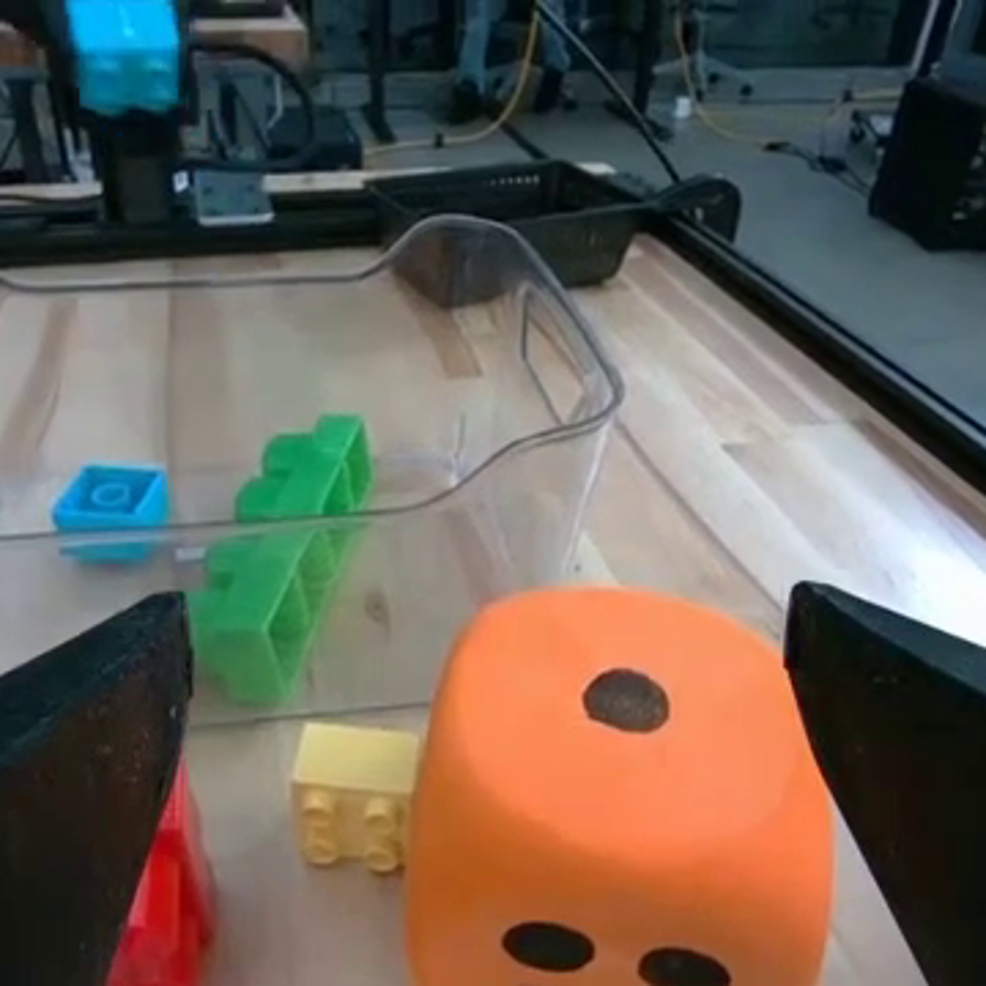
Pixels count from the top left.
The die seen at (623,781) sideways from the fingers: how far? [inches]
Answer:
Right: 1.1 inches
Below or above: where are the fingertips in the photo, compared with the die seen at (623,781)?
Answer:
Above
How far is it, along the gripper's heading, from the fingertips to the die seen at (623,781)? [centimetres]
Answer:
4.3 centimetres
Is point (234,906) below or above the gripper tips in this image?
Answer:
Below
